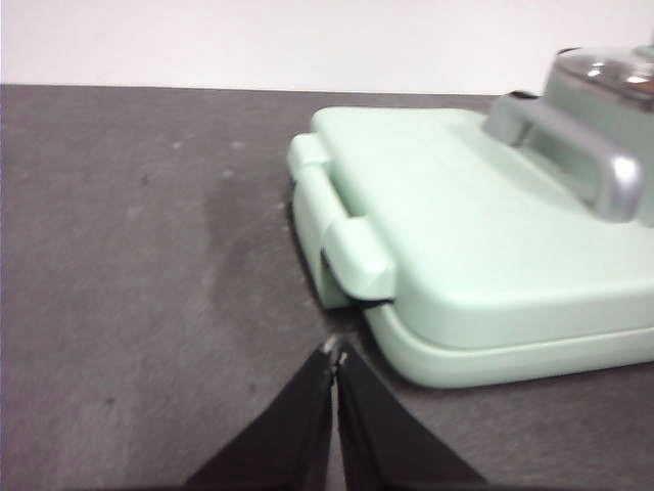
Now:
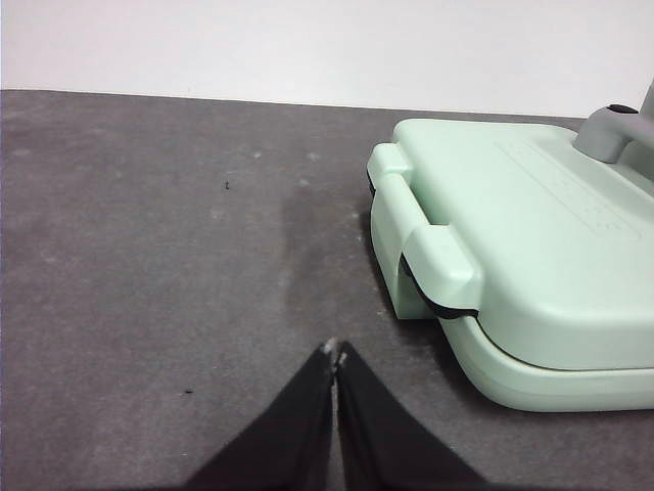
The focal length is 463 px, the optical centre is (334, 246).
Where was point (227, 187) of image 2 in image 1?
[145, 182]
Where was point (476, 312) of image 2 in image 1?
[391, 301]
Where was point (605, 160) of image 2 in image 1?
[510, 143]
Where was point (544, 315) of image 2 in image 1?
[450, 301]
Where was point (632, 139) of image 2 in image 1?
[532, 123]
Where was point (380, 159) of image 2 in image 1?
[298, 150]
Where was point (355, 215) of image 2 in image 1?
[280, 205]
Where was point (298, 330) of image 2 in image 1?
[225, 328]
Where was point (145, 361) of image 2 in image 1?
[62, 375]
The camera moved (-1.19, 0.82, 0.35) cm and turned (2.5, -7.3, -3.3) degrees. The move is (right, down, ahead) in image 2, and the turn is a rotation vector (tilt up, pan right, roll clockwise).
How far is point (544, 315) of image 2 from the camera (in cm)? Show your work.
Match in image 1: (450, 301)
Lens distortion: small
Without the rotation = (450, 301) rotated by (-2.5, 7.3, 3.3) degrees = (512, 333)
Disparity in x = 512 - 544 = -32 px
Pixels from centre = 512 - 334 = 178 px
Depth = (focal length * move right - pixels from centre * move ahead) / disparity = (463 * (-1.19) - 178 * 0.35) / (-32) = (-550.97 - 62.3) / (-32) = -613.27 / (-32) = 19.2 cm
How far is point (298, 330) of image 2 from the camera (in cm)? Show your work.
Match in image 1: (225, 328)
Lens distortion: small
Without the rotation = (225, 328) rotated by (-2.5, 7.3, 3.3) degrees = (280, 342)
Disparity in x = 280 - 298 = -18 px
Pixels from centre = 280 - 334 = -54 px
Depth = (focal length * move right - pixels from centre * move ahead) / disparity = (463 * (-1.19) - (-54) * 0.35) / (-18) = (-550.97 - (-18.9)) / (-18) = -532.07 / (-18) = 29.6 cm
